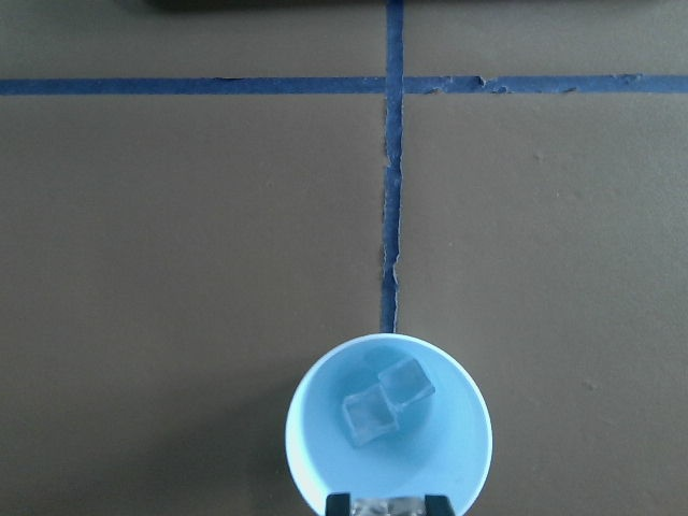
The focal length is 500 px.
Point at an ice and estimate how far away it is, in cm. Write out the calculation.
Pixel: (404, 382)
Endpoints: (385, 394), (424, 373)
Apparent size = √((424 − 385)² + (394 − 373)²) = 44 px
True size ≈ 2.3 cm
Depth = focal length × true size / apparent size = 500 × 2.3 / 44 = 26.1 cm
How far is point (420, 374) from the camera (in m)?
0.257
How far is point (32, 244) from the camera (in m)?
0.288
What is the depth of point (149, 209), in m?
0.285
